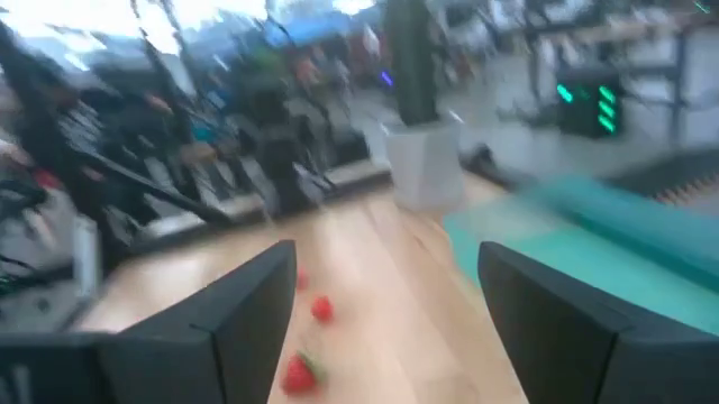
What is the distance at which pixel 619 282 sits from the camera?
0.37 meters

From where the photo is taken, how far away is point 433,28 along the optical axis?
1.815ft

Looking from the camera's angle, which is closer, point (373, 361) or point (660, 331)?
point (660, 331)

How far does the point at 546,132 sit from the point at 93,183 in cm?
341.3

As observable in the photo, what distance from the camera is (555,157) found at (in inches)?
106.09

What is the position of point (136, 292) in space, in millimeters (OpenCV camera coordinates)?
(-366, 149, 597)

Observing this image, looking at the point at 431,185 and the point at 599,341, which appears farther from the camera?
the point at 431,185

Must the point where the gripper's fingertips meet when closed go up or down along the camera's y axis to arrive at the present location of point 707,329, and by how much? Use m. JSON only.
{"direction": "down", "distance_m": 0.088}

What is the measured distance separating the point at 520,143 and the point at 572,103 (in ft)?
1.61

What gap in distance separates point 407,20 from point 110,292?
0.66 m

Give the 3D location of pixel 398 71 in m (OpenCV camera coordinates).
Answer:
(0.063, -0.208, 0.576)

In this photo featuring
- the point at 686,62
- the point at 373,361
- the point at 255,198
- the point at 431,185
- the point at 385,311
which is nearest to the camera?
the point at 373,361

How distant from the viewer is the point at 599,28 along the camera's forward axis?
2773 millimetres

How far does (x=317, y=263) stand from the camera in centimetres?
54.9

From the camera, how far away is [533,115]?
3402 mm

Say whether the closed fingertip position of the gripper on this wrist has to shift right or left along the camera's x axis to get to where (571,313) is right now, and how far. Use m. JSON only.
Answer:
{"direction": "right", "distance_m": 0.028}

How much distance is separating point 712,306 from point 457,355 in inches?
8.96

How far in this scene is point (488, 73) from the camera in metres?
3.71

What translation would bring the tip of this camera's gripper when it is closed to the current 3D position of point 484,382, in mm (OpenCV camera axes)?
(94, 130, 190)

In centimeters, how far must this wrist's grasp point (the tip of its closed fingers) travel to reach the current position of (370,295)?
34.8

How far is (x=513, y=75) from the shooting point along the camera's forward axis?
3.50 meters

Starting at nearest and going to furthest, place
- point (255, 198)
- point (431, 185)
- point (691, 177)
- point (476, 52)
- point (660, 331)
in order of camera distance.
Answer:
point (660, 331) → point (431, 185) → point (255, 198) → point (691, 177) → point (476, 52)

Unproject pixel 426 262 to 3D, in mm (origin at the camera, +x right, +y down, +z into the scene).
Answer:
(90, 79, 484)

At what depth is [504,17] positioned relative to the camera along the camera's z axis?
334.5 cm

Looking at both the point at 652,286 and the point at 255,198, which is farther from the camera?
the point at 255,198

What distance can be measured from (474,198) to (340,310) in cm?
33.2

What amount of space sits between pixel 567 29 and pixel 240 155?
3.32 metres
